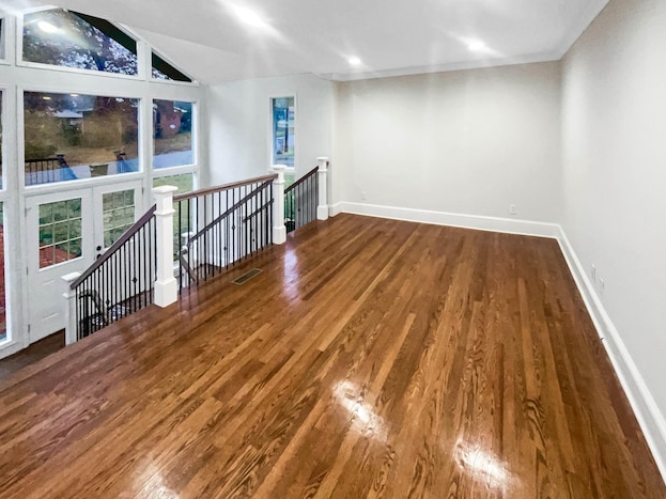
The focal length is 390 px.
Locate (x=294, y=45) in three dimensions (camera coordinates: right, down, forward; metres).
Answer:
(-0.45, -2.41, 4.66)

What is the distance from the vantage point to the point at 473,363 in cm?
260

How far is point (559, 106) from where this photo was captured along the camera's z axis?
16.9ft

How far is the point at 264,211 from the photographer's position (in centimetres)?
533

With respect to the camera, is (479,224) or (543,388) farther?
(479,224)

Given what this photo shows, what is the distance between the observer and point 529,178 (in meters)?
5.53

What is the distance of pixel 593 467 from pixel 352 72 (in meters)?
5.80

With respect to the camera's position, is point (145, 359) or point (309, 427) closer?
point (309, 427)

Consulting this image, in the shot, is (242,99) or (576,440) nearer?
(576,440)

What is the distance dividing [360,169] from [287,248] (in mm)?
2428

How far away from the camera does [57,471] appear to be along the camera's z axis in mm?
1742

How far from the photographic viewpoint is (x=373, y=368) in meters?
2.55

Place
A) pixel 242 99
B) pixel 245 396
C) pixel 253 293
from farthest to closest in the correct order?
1. pixel 242 99
2. pixel 253 293
3. pixel 245 396

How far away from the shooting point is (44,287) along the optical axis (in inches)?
250

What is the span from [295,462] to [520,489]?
3.20 ft

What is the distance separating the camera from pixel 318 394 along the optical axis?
7.48 ft

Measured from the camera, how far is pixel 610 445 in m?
1.89

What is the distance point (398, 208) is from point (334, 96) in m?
2.15

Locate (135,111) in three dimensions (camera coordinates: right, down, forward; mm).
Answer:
(-3696, -2579, 7404)

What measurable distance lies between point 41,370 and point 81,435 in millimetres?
795

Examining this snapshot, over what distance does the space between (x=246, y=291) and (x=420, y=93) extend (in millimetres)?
4203

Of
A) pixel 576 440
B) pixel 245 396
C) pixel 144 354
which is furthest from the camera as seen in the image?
pixel 144 354

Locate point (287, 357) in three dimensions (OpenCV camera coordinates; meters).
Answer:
(-0.31, 0.73, 2.67)
